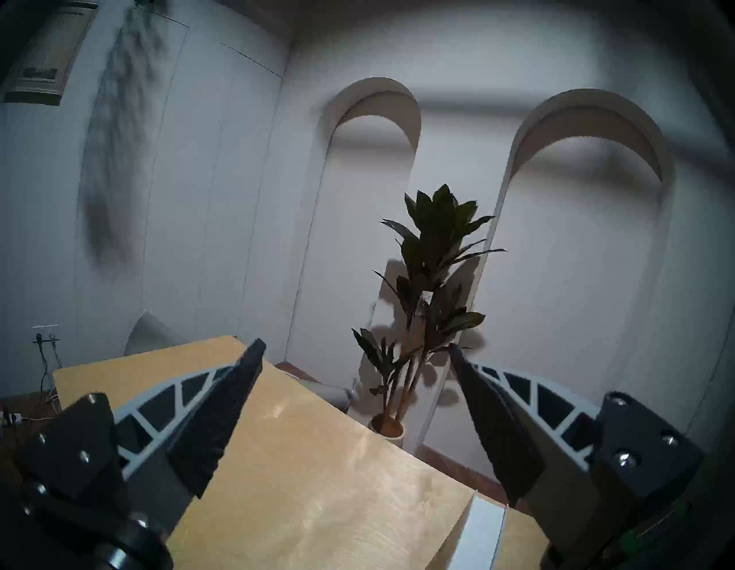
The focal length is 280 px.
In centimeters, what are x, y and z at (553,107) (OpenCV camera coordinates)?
(98.6, -89.6, 122.3)

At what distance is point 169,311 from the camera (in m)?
1.812

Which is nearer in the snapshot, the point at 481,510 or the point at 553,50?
the point at 481,510

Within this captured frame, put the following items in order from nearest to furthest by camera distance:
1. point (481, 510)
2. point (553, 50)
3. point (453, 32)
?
1. point (481, 510)
2. point (553, 50)
3. point (453, 32)

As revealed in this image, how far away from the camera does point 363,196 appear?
1.907m

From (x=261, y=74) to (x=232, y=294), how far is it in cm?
167.3

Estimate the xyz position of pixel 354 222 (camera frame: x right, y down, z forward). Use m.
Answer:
(-0.040, -0.429, 1.949)

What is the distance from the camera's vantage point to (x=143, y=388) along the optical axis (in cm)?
64.9

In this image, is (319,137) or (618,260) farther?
(319,137)

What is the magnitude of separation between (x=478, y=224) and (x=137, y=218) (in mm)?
1847

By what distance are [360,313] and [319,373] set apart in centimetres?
63.9

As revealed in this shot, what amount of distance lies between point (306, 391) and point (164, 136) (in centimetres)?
165.7

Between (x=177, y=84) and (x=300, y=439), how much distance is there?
1942 millimetres

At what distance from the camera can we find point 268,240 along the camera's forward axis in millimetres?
2136

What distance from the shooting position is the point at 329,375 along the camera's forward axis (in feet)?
6.976

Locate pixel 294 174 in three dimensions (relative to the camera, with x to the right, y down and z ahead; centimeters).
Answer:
(-47.2, -78.0, 196.5)

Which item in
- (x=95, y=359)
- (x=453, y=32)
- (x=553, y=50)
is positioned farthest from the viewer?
(x=95, y=359)

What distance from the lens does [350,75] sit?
169.6 centimetres

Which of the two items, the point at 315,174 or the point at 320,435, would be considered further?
the point at 315,174

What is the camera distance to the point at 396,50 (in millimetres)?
1525

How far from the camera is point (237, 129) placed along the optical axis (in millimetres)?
1817

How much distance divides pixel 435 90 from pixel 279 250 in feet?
4.802

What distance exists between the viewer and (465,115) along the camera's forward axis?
1.359 m
